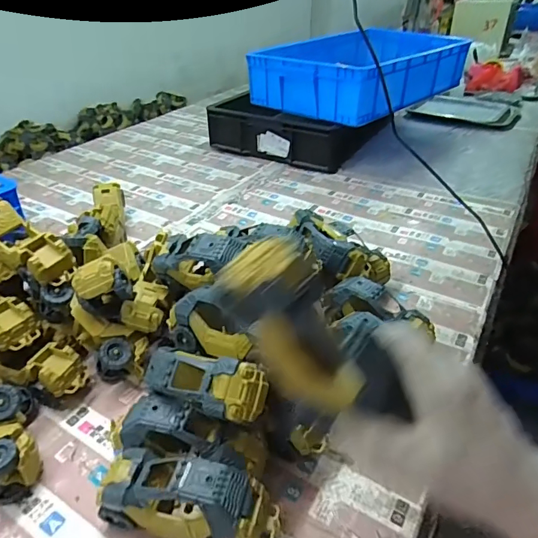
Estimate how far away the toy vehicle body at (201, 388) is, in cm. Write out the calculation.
Edges: (146, 368), (266, 398)
Real span ≈ 13.1 cm
Span in the image = √((266 - 146)² + (398 - 368)²) = 124 px
Focal length ≈ 440 px
Depth = focal length × real span / span in the image = 440 × 13.1 / 124 = 46.5 cm
